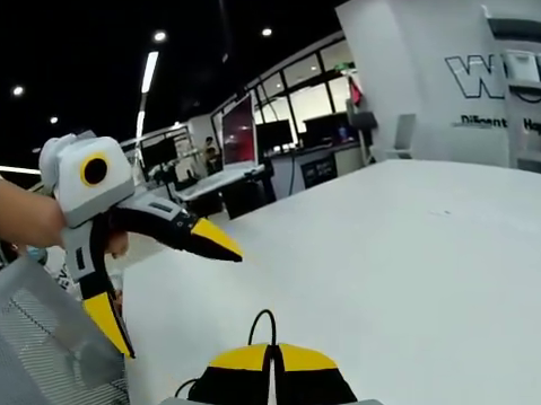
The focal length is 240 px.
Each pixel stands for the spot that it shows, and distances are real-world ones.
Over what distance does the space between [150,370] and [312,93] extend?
3.739 meters

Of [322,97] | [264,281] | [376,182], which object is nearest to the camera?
[264,281]

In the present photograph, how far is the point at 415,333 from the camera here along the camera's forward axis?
0.171m

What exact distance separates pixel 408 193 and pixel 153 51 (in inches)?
117.83

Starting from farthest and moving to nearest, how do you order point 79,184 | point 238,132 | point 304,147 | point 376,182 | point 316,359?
1. point 304,147
2. point 238,132
3. point 376,182
4. point 79,184
5. point 316,359

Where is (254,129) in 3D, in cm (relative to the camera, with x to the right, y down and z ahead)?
(-4.7, -21.8, 68.7)

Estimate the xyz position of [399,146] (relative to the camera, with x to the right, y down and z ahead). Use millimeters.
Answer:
(1192, -550, 1964)

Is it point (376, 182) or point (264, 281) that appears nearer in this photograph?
point (264, 281)

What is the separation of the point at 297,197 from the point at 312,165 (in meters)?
1.415

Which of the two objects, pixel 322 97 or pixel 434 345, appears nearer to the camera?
pixel 434 345

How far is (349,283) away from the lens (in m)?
0.274

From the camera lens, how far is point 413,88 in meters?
1.716

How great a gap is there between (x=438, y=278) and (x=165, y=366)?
336 mm

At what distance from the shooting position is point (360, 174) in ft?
2.604

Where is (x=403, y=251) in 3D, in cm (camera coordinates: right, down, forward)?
(19.5, 6.7, 30.6)

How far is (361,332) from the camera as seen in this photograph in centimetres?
19.6

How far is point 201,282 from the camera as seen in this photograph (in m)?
0.364

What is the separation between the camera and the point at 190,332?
252mm

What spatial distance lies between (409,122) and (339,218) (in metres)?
1.928

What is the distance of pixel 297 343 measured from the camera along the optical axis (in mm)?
205

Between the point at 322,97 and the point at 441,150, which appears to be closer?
the point at 441,150

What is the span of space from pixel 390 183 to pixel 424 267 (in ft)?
1.395

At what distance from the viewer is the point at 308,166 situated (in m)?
2.038
